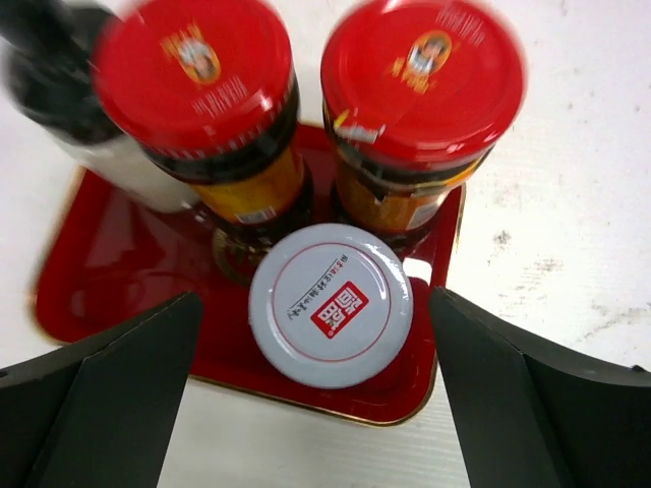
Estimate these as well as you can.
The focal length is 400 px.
5in of clearance, enough for the white-lidded jar near column 331, row 305? True or false?
=> True.
Depth-wise, which is further back, the black-capped bottle near column 61, row 71 or the tray near column 112, row 285?
=> The farther one is the tray.
How far are the black-capped bottle near column 61, row 71 and the white-lidded jar near column 331, row 305 from each other? Use inches.
=> Just about 5.3in.
camera to the red-capped jars near column 193, row 76 distance pls
Use inches.
=> It's 5.1in away.
I'd like the distance from the camera to the white-lidded jar near column 331, row 305. Use inches.
=> That's 5.9in.
